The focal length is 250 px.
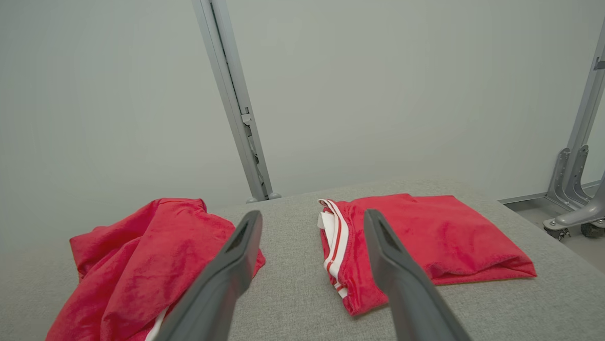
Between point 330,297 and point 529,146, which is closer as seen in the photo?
point 330,297

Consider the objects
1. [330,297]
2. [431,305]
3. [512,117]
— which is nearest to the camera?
[431,305]

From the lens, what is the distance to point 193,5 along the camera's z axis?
0.600 m

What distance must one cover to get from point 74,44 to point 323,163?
66.5cm

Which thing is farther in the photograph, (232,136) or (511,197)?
(511,197)

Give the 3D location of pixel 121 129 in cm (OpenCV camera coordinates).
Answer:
(-46.9, -10.6, 67.4)

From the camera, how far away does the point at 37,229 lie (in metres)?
0.752

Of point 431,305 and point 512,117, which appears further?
point 512,117

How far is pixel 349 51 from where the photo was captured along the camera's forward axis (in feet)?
2.147

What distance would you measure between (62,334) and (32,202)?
793mm

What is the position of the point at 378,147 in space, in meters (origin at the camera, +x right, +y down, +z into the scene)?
(0.222, -0.066, 0.747)

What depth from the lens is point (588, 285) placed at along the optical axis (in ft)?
0.681

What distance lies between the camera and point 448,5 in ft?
2.048

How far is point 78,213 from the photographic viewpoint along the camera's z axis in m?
0.744

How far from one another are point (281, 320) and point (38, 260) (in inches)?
18.34

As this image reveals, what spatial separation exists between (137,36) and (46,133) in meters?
0.359

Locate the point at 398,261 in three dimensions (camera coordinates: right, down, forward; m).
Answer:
(0.031, 0.029, 0.078)

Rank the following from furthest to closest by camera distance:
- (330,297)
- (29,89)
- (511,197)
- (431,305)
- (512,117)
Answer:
(511,197) → (512,117) → (29,89) → (330,297) → (431,305)

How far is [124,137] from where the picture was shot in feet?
2.240

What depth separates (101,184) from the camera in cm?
72.1

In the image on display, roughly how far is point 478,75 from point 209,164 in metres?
0.774

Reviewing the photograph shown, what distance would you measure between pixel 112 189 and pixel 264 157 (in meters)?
0.444

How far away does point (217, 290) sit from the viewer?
6.6cm
